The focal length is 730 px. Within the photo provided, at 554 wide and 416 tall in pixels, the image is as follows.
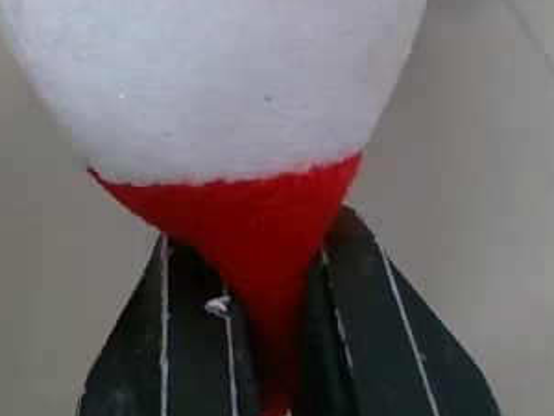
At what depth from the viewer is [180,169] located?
64 mm

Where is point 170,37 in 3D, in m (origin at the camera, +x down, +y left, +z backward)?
(-0.014, 0.009, -0.059)

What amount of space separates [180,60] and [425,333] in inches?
1.29

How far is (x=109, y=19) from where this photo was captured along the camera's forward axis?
0.06 m

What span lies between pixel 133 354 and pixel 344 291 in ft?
0.07

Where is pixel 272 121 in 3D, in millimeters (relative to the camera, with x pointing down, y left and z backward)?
(-8, 0, -63)

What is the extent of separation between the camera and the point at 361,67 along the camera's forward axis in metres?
0.07

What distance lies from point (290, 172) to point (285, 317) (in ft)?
0.05

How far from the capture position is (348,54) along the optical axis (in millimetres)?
65

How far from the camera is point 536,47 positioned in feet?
0.81

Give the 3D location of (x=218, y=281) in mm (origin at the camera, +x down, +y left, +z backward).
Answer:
(7, 6, -70)

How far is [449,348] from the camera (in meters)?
0.07

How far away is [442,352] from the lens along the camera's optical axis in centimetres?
6.8

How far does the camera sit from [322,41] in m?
0.06

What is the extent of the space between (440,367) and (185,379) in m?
0.02

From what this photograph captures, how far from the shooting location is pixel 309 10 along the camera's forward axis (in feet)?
0.20
